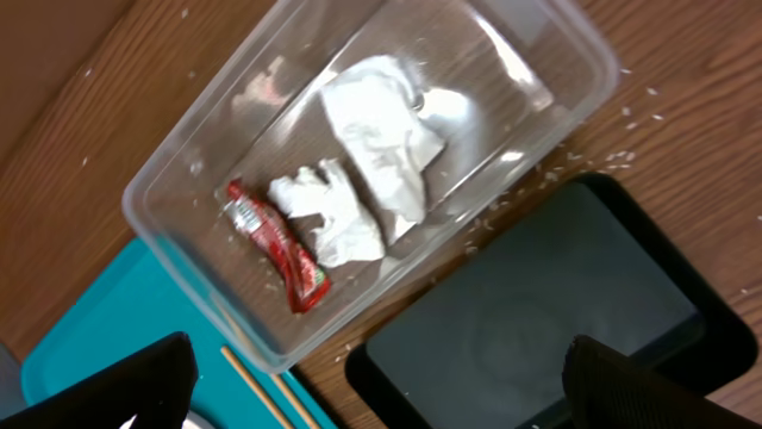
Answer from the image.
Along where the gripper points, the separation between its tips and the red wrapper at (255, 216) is 24.7 cm.
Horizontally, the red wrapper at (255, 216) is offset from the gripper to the left.
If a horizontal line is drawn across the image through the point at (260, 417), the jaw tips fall above it.
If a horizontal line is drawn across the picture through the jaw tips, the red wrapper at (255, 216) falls above it.
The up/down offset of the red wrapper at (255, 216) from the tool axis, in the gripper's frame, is 7.8 cm down.
